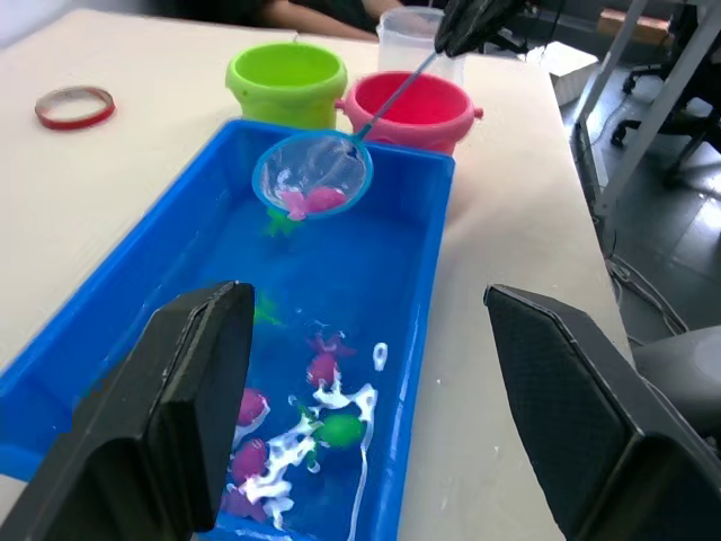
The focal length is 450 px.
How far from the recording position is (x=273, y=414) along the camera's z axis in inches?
10.32

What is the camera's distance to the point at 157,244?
0.976 feet

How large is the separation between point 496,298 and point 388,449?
13.4cm

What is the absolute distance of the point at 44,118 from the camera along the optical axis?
0.512 m

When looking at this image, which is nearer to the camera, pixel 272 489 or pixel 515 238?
pixel 272 489

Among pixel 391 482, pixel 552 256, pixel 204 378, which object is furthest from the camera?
pixel 552 256

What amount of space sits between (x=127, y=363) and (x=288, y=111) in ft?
1.224

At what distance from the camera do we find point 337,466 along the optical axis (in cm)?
24.5

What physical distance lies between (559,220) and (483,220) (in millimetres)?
80

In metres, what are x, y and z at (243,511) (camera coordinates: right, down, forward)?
(-0.059, 0.123, 0.223)

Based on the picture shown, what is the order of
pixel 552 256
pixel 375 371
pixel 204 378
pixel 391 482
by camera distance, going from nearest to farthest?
pixel 204 378 < pixel 391 482 < pixel 375 371 < pixel 552 256

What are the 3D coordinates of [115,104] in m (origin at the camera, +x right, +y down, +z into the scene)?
(-0.311, -0.211, 0.558)

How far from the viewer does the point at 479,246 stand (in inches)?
16.18

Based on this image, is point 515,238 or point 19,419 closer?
point 19,419

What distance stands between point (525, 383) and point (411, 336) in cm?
16.1

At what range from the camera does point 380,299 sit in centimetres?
33.5

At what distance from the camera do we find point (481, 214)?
1.465ft

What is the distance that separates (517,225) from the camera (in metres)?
0.436

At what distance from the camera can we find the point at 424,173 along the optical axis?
1.195 ft

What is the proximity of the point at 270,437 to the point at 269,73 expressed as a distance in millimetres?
374

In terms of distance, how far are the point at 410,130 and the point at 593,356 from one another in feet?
1.060

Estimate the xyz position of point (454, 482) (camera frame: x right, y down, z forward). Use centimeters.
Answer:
(5.6, 12.4, 25.6)

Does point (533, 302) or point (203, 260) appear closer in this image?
point (533, 302)
